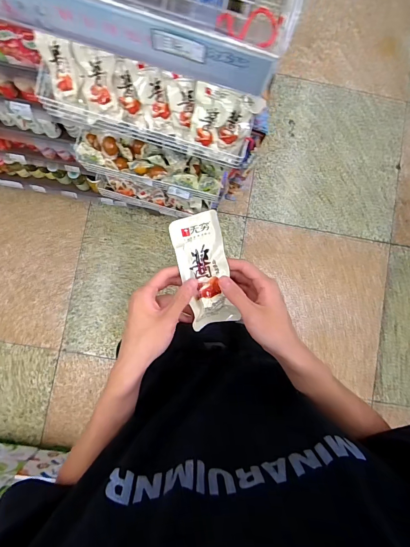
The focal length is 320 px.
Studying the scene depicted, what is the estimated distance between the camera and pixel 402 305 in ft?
5.606

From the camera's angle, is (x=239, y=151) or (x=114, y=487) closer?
(x=114, y=487)

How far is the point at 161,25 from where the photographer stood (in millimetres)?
346

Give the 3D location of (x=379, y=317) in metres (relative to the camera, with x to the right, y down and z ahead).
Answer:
(0.931, 0.236, 1.688)

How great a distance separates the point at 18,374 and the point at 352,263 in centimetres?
177.7

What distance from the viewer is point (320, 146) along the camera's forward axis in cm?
173.8

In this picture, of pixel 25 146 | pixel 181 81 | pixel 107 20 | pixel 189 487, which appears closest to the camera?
pixel 189 487

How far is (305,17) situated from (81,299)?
75.75 inches

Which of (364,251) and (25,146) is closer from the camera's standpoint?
(25,146)

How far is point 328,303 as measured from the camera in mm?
1667

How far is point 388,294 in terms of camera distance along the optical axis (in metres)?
1.717

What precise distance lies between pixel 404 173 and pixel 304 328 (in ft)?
3.391

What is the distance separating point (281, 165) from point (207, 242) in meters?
1.451

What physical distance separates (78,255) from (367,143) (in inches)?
65.45

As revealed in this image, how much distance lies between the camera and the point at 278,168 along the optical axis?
67.40 inches

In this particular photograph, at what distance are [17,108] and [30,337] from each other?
1.046 metres

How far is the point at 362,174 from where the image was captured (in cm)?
173.2

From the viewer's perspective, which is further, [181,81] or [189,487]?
[181,81]

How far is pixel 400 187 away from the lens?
5.758 ft

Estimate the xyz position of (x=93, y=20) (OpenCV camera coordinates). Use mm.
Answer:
(-129, -294, 367)

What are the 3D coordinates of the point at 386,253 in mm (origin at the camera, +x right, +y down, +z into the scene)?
(983, -109, 1713)

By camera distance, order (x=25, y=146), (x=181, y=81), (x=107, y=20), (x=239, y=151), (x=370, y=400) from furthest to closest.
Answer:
(x=370, y=400) > (x=25, y=146) > (x=239, y=151) > (x=181, y=81) > (x=107, y=20)

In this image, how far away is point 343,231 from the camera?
170.7 cm
